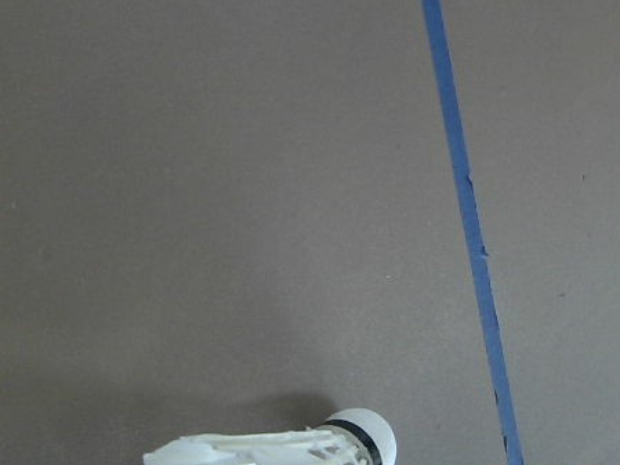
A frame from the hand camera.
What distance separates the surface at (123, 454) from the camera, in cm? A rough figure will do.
19
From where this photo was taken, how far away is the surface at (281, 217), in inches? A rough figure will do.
9
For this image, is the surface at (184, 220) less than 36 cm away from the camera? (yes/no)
yes
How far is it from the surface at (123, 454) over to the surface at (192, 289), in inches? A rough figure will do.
2
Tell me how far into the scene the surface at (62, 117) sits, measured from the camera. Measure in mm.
179
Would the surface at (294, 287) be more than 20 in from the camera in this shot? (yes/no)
no
